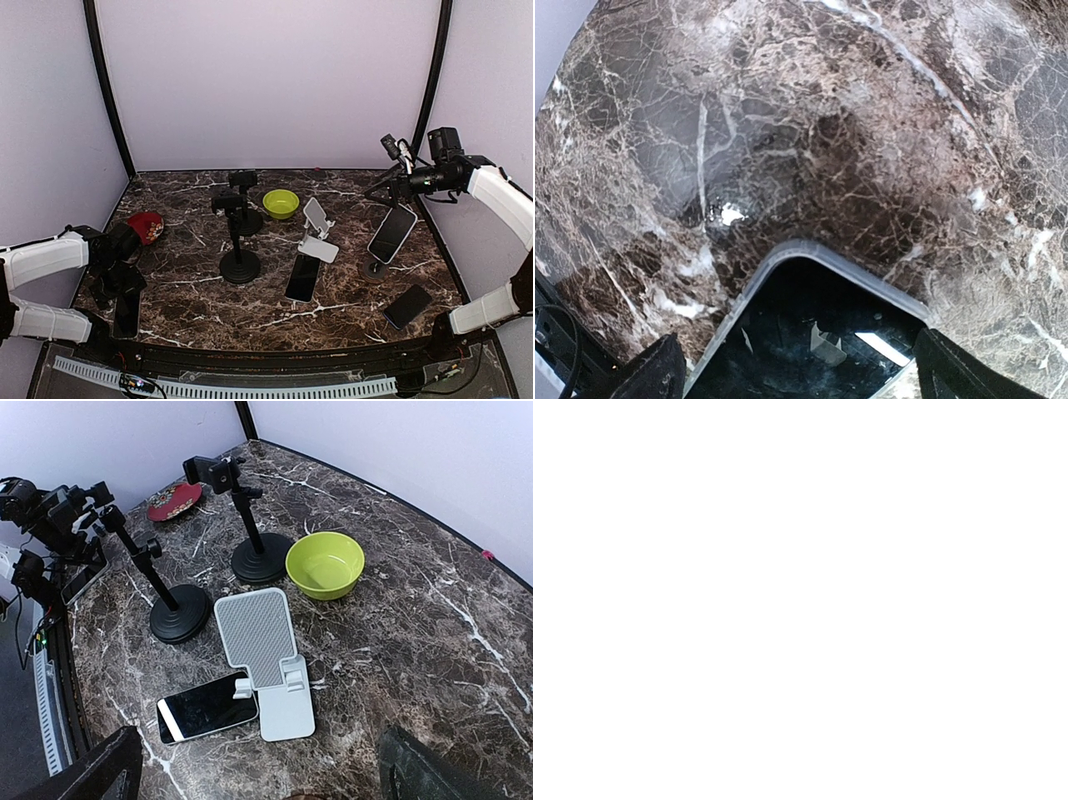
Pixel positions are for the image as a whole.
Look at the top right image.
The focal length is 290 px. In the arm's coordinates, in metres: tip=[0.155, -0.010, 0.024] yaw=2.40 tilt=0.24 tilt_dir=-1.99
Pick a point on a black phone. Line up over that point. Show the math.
Black phone: pixel (793, 333)
Going straight down, the gripper lands at: (803, 340)
Offset right in the picture: about -0.003 m
Offset up in the picture: about 0.004 m
Picture right, in the arm's axes = (cos(yaw), sin(yaw)) = (cos(2.40), sin(2.40)) = (-0.737, 0.675)
Picture up, in the arm's axes = (-sin(yaw), cos(yaw)) = (-0.675, -0.737)
Move = offset right * picture right + offset up * picture up = -0.003 * (-0.737, 0.675) + 0.004 * (-0.675, -0.737) = (0.000, -0.005) m
Goal = tip + move = (0.155, -0.010) + (0.000, -0.005) = (0.155, -0.015) m
Distance to move = sqrt(0.000^2 + (-0.005)^2) = 0.005 m
Lined up already (within 0.02 m)? 0.005 < 0.02, so yes
